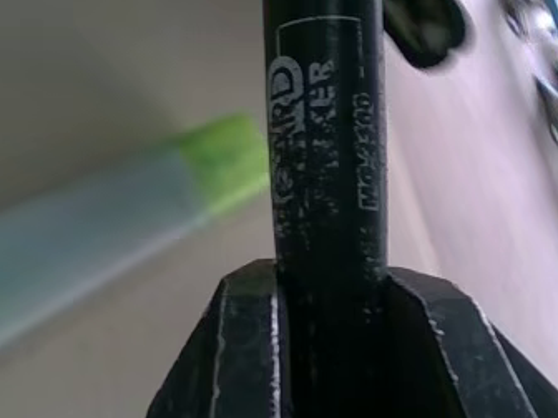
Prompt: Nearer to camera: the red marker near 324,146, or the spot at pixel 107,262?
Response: red marker near 324,146

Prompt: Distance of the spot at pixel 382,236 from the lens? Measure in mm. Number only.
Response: 92

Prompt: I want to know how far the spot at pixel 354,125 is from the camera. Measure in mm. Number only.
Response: 90

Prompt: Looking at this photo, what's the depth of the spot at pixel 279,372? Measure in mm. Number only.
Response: 67

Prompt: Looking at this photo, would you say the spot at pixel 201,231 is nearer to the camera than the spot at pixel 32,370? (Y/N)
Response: N

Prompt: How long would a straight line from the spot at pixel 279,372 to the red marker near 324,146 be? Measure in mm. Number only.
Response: 34

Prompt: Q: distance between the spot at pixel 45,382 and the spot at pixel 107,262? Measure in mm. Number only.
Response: 25

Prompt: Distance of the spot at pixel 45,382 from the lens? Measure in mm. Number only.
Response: 113

